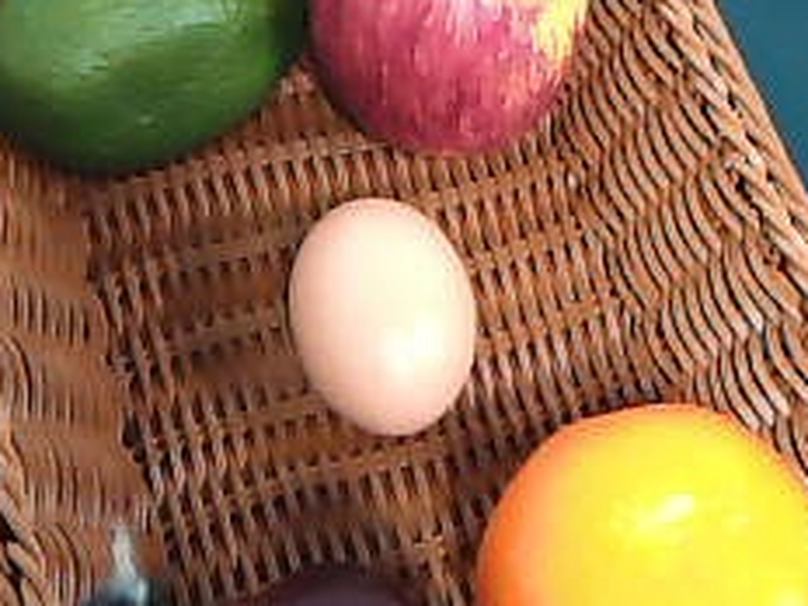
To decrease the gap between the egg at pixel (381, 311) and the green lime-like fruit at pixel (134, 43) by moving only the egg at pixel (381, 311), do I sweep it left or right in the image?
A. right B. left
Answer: B. left
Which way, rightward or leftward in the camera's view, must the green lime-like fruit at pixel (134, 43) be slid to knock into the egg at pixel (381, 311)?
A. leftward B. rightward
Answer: B. rightward
